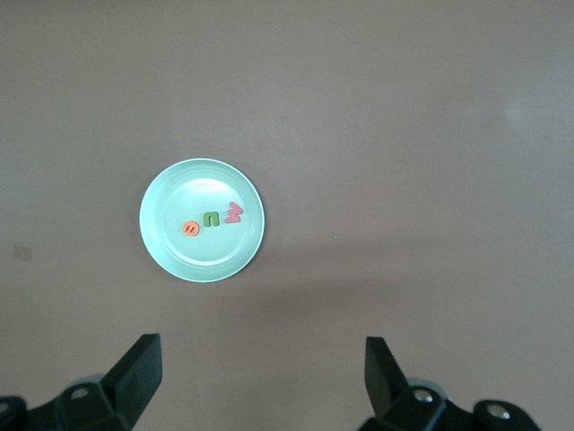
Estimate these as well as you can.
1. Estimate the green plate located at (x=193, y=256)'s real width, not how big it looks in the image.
20.0 cm
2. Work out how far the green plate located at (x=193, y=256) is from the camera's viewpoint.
57.5 cm
